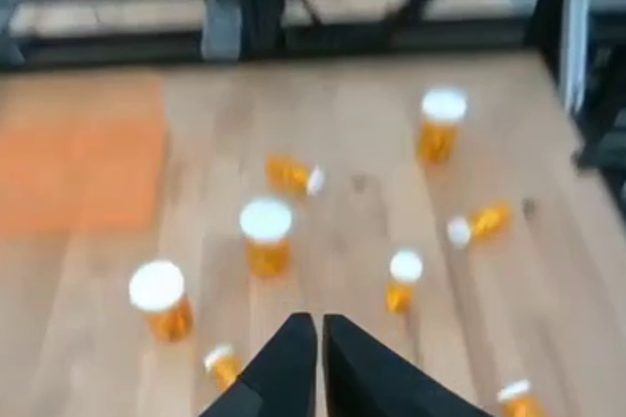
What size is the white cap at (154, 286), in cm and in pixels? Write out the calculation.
Physical size: about 4.4 cm
Edge pixels: (130, 286), (184, 286)
Apparent size = 184 - 130 = 54 px
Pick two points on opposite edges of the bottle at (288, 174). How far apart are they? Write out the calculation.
Physical size: about 6.9 cm
Edge pixels: (264, 166), (322, 186)
Apparent size = sqrt((322 - 264)^2 + (186 - 166)^2) = 61 px
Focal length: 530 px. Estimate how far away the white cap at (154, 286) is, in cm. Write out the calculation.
Distance = focal length * physical size / apparent size = 530 * 4.4 / 54 = 43.2 cm
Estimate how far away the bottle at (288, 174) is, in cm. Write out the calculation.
Distance = focal length * physical size / apparent size = 530 * 6.9 / 61 = 60.0 cm
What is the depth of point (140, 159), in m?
0.601
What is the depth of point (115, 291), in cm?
50.3
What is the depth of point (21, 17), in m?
0.777
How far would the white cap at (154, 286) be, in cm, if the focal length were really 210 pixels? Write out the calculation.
Distance = focal length * physical size / apparent size = 210 * 4.4 / 54 = 17.1 cm
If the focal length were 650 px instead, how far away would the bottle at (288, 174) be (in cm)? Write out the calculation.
Distance = focal length * physical size / apparent size = 650 * 6.9 / 61 = 73.5 cm
